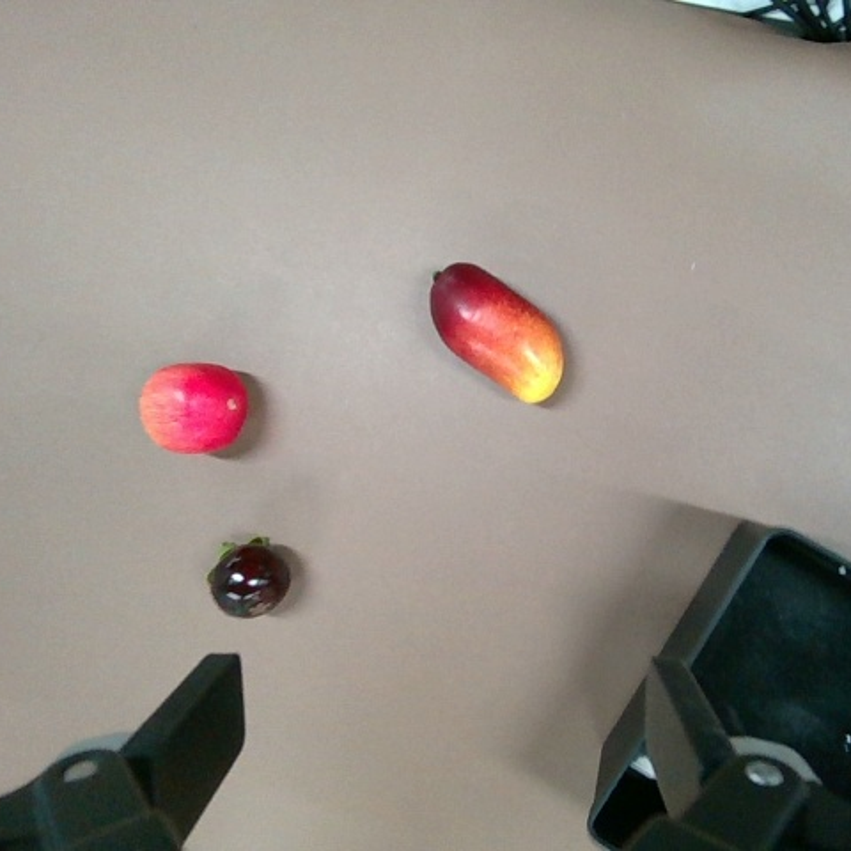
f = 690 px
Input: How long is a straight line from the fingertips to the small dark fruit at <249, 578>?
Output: 414 mm.
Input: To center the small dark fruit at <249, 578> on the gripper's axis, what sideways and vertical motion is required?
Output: Left 177 mm, then down 84 mm.
